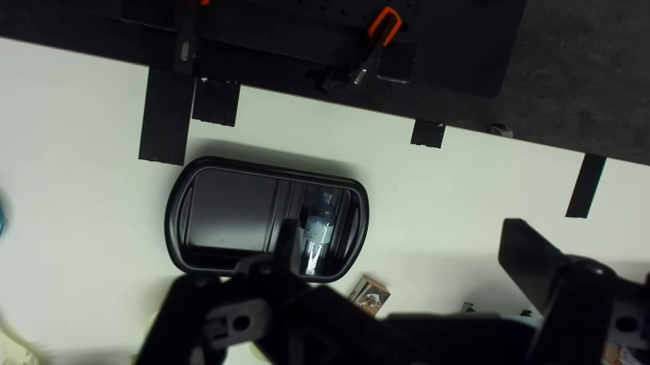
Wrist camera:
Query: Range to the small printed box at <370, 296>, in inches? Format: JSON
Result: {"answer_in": 21.1}
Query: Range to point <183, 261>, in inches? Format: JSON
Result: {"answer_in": 17.8}
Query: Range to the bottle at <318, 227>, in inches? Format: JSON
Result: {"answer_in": 18.9}
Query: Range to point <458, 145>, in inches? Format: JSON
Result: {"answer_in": 21.2}
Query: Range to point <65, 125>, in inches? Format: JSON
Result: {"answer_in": 15.8}
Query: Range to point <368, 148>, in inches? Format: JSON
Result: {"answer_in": 19.8}
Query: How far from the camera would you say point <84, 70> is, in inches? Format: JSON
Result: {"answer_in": 15.4}
